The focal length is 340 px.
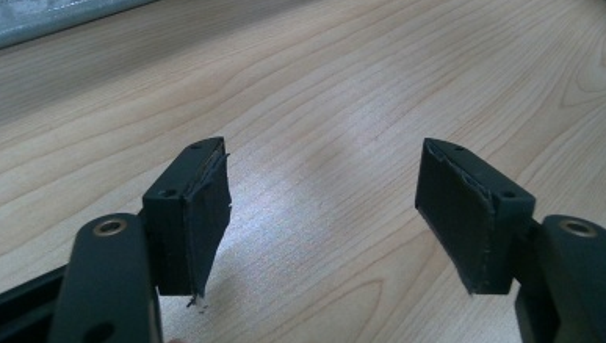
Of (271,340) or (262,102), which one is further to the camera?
(262,102)

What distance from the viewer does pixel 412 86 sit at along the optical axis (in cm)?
20.5

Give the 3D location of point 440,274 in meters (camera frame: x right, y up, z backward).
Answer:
(0.061, -0.046, -0.151)

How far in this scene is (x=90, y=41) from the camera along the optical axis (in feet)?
0.582

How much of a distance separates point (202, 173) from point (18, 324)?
46 millimetres

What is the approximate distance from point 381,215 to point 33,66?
0.601 feet

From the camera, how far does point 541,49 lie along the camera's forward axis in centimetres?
24.8

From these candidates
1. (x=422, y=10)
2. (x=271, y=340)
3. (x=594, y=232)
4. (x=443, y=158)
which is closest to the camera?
(x=594, y=232)

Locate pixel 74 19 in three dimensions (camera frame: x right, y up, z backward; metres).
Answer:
(-0.122, 0.081, -0.178)

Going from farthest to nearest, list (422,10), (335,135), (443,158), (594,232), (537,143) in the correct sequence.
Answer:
(422,10)
(537,143)
(335,135)
(443,158)
(594,232)

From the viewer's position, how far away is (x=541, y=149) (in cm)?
20.0

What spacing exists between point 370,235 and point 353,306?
3.2cm

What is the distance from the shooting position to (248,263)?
0.139 meters

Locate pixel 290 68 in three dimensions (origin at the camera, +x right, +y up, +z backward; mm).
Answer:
(-7, 59, -194)

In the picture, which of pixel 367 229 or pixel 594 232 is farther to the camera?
pixel 367 229

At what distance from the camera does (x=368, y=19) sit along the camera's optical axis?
0.749 feet

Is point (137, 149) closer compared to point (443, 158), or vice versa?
point (443, 158)

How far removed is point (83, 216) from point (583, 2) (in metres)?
0.404

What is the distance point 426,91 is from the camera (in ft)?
0.674

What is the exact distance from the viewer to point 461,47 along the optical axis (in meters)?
0.232

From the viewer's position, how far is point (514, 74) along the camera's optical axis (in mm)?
229

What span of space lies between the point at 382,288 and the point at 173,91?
0.138 meters

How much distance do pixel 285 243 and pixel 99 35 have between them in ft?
0.491
